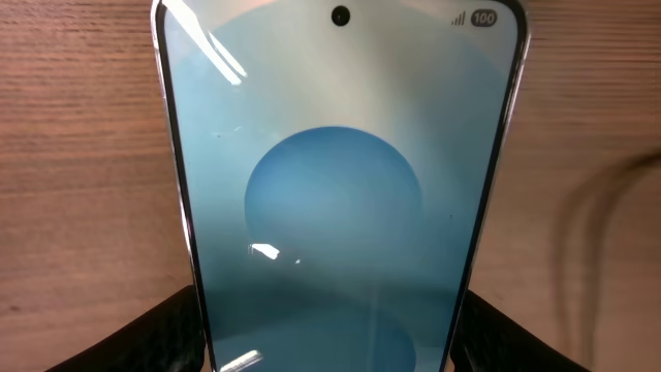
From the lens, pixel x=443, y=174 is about 7.3 centimetres away.
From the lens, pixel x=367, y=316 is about 8.8 centimetres away.
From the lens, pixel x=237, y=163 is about 7.2 centimetres away.
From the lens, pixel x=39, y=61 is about 12.4 centimetres away.
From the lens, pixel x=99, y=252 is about 15.8 centimetres away.
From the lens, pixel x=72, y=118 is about 13.3 centimetres away.
